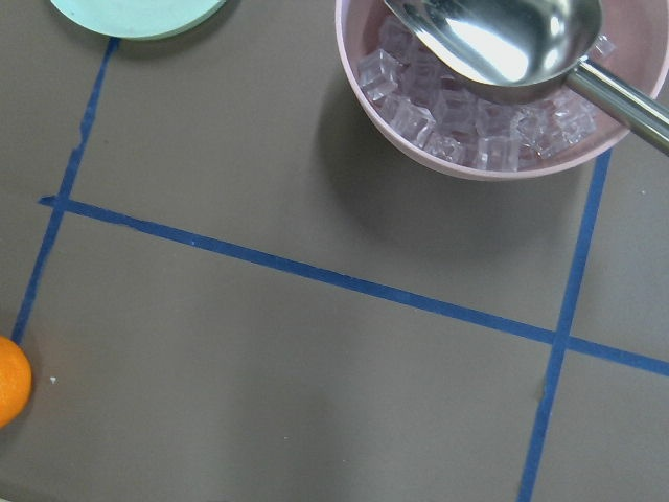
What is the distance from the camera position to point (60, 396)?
0.375m

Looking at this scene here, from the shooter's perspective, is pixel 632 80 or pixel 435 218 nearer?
pixel 632 80

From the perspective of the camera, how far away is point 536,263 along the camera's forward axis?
369 millimetres

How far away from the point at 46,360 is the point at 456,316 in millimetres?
321

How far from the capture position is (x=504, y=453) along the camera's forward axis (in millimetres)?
358

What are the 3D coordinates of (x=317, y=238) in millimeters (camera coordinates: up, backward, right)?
(8, -378, -15)

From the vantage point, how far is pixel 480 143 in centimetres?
32.5

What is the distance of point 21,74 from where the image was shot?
40.1 centimetres

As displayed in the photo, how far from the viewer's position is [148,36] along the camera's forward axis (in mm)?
383

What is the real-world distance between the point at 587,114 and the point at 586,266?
4.60 inches

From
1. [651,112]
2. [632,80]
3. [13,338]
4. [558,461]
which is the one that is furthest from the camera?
[13,338]

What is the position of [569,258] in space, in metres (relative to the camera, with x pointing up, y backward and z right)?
(-0.007, -0.369, 0.178)

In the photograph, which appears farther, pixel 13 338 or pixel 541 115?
pixel 13 338

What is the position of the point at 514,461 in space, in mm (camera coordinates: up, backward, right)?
(-157, -357, 132)

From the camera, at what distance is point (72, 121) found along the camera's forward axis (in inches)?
15.56

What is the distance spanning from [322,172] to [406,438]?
8.41 inches

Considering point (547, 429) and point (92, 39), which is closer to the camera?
point (547, 429)

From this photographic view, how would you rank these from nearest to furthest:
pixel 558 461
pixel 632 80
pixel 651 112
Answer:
pixel 651 112 < pixel 632 80 < pixel 558 461

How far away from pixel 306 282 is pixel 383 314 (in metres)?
0.064

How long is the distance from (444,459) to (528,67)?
275 millimetres

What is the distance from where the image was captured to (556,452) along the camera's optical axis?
1.169 feet

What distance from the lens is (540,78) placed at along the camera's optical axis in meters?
0.275

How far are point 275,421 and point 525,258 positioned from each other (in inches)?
8.95
